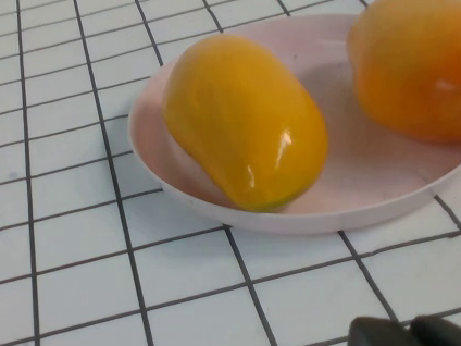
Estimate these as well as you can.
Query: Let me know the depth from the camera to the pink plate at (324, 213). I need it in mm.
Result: Around 282 millimeters.
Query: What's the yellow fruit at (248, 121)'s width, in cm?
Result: Maybe 5.9 centimeters.
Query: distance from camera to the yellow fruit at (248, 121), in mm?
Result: Estimated at 285 millimeters.
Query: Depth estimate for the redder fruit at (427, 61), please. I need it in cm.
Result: About 28.8 centimeters.
